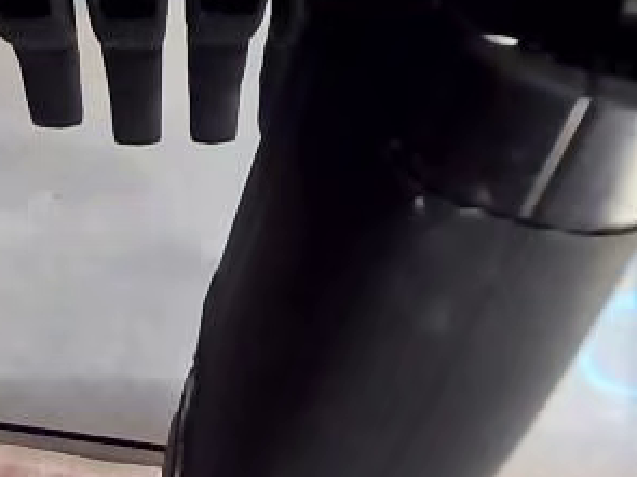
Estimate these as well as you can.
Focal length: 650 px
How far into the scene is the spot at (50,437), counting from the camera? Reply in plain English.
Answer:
In camera coordinates, the spot at (50,437) has a depth of 31.9 centimeters.
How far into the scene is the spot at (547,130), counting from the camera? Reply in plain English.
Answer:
In camera coordinates, the spot at (547,130) has a depth of 4.6 centimeters.
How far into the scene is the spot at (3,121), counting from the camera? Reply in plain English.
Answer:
In camera coordinates, the spot at (3,121) has a depth of 31.0 centimeters.
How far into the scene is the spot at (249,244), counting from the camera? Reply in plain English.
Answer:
In camera coordinates, the spot at (249,244) has a depth of 6.3 centimeters.
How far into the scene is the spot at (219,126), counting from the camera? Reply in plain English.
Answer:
In camera coordinates, the spot at (219,126) has a depth of 20.0 centimeters.
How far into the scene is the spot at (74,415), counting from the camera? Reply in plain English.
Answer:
In camera coordinates, the spot at (74,415) has a depth of 32.3 centimeters.
